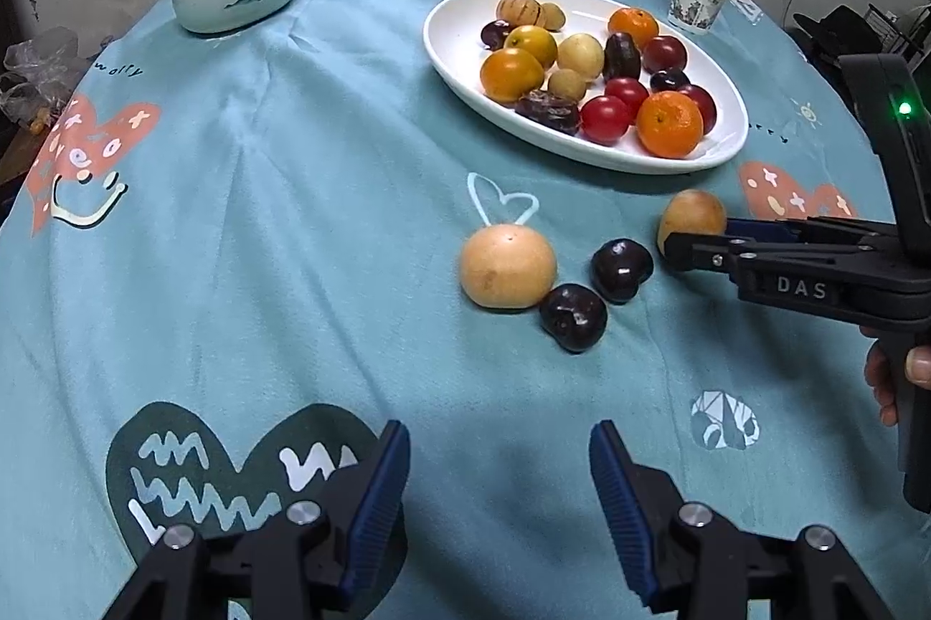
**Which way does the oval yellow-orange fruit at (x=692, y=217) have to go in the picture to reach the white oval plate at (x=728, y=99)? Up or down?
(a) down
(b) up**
b

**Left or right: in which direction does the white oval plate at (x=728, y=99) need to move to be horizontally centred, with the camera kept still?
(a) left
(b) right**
a

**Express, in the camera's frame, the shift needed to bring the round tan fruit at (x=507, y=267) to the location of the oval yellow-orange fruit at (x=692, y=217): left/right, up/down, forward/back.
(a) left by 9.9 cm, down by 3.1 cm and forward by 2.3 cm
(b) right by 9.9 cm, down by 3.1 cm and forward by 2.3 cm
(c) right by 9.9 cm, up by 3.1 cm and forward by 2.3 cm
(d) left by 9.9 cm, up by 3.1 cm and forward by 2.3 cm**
c

